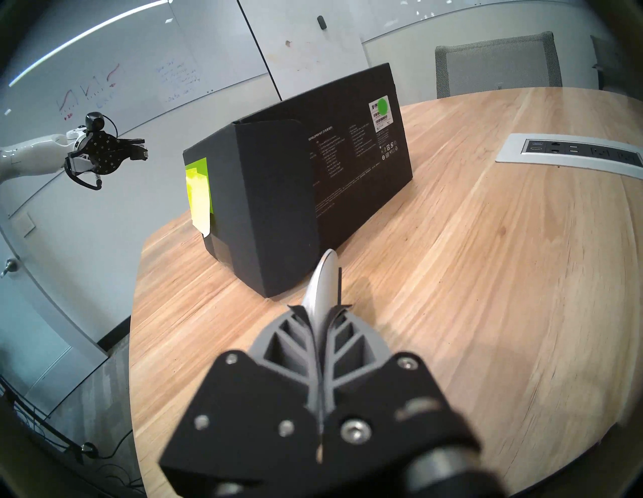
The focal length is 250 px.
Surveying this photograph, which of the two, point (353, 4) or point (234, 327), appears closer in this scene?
point (234, 327)

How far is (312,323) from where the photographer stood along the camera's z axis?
106mm

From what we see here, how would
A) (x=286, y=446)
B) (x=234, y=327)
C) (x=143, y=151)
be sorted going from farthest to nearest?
(x=143, y=151)
(x=234, y=327)
(x=286, y=446)

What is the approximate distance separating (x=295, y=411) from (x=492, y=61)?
3.519 ft

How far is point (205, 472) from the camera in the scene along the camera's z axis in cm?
3.9

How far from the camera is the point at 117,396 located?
120.2 centimetres

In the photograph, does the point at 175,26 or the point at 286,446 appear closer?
the point at 286,446

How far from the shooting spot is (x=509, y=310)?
0.14 m

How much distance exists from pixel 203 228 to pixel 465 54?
102.3 cm

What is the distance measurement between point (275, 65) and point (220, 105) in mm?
551

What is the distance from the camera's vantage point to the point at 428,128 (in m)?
0.52

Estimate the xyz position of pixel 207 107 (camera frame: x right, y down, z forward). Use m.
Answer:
(-0.877, -1.071, 1.803)

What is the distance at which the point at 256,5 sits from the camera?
1.58m

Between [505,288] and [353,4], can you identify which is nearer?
[505,288]

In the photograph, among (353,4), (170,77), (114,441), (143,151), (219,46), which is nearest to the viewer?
(143,151)

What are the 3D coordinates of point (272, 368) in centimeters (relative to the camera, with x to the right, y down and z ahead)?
(-1.5, 4.1, 7.6)

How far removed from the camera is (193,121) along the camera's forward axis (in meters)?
1.76

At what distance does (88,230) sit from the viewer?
145.2 cm

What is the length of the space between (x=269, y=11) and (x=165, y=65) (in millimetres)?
925

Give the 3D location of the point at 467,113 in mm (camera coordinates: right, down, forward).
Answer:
(350, -303, 520)

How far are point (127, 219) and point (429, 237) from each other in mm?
2043

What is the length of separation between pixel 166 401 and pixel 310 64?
98.81 inches

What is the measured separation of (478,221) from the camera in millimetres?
220
